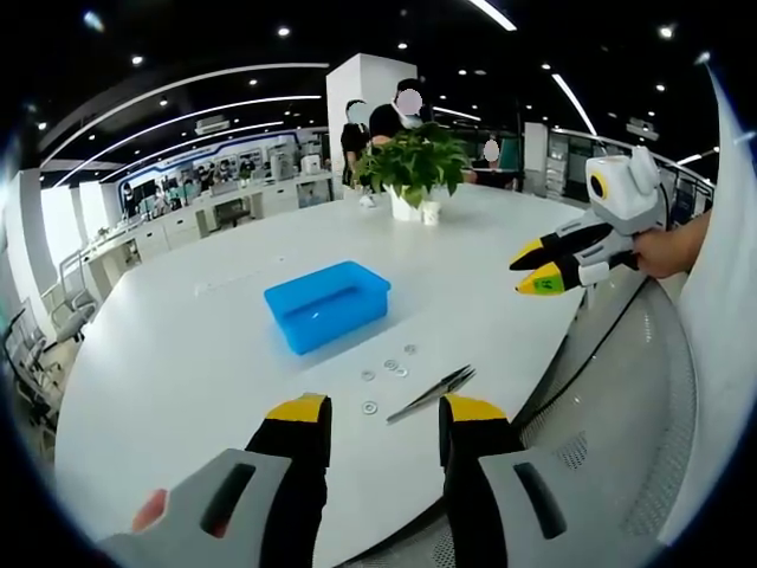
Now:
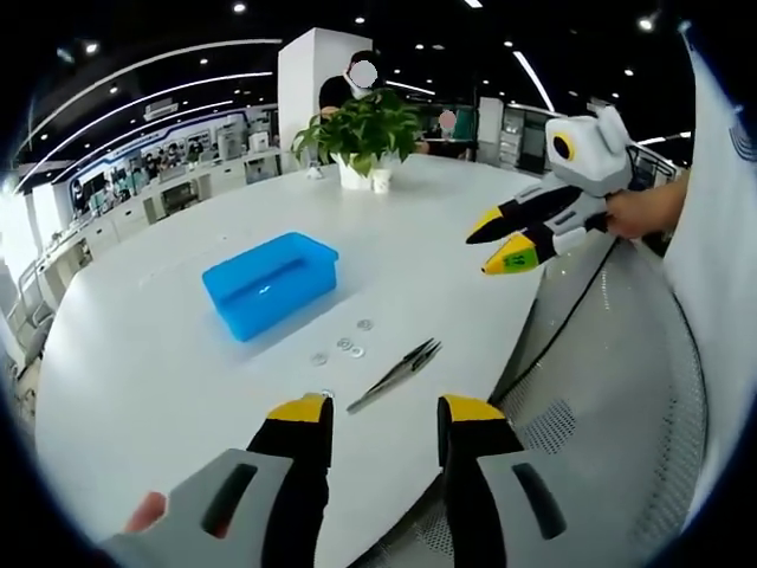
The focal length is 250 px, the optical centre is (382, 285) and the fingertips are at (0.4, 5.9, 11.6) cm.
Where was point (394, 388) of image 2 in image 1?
[430, 405]
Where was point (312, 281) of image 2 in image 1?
[365, 306]
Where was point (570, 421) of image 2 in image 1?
[582, 452]
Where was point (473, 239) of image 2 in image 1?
[515, 266]
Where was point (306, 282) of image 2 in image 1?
[360, 307]
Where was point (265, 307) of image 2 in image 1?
[321, 325]
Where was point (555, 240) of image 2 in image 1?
[580, 271]
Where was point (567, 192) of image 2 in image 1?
[601, 228]
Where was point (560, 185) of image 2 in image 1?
[597, 221]
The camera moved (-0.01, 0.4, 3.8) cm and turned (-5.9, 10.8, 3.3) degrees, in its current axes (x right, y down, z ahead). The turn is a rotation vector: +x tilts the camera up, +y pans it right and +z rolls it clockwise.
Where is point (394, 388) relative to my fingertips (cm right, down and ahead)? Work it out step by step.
In image 1: (430, 405)
Lens distortion: too large to triangulate
Depth by eye ≈ 22.1 cm
Right of the camera ≈ 1.1 cm
Down from the camera ≈ 9.8 cm
From the fingertips = (right, down, depth) - fingertips = (1.1, 9.8, 22.1) - (0.4, 5.9, 11.6) = (0.7, 3.9, 10.5) cm
Between the fingers? no
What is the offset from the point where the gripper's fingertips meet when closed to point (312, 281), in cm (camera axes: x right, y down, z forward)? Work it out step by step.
In image 1: (365, 306)
Lens distortion: small
Corrected for the turn = (365, 306) rotated by (5.9, -10.8, -3.3) degrees = (317, 283)
Shift in x = 317 - 312 = 5 px, too small to triangulate
Depth by eye ≈ 30.8 cm
Right of the camera ≈ -8.8 cm
Down from the camera ≈ -0.5 cm
From the fingertips = (right, down, depth) - fingertips = (-8.8, -0.5, 30.8) - (0.4, 5.9, 11.6) = (-9.2, -6.4, 19.2) cm
Between the fingers? no
